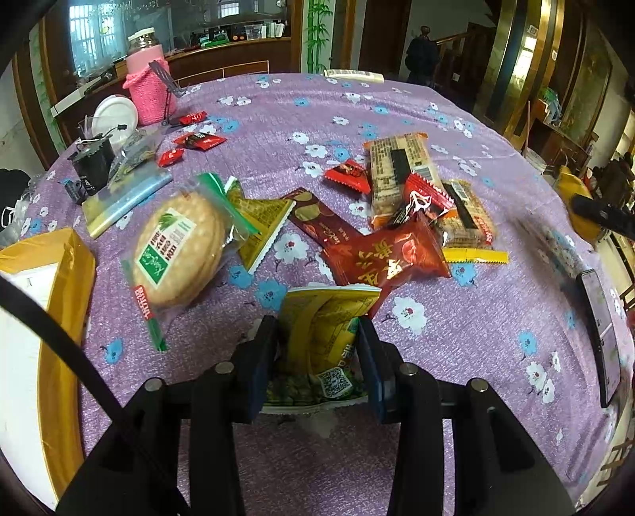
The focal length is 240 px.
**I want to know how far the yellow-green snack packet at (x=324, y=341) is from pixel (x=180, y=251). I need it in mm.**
89

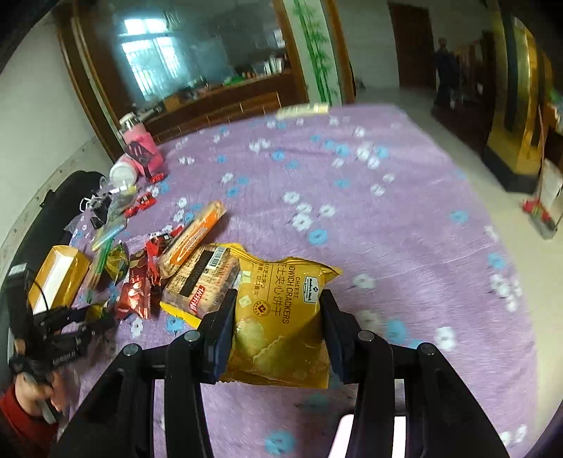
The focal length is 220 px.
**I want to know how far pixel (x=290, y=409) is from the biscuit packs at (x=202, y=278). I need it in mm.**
146

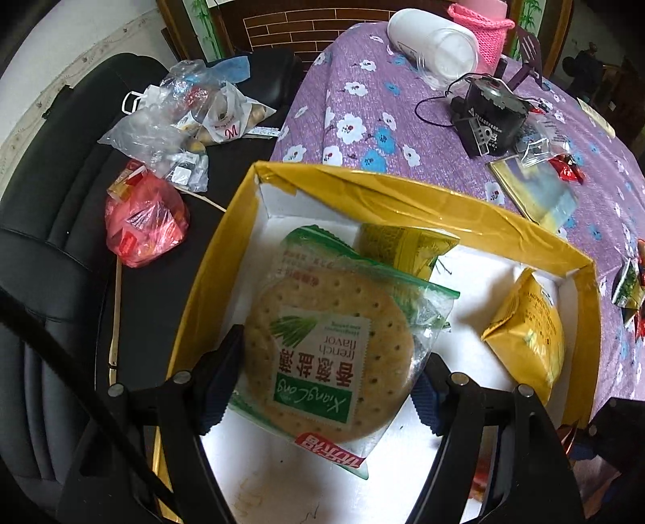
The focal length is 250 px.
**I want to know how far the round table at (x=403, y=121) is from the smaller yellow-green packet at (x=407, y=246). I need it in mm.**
139

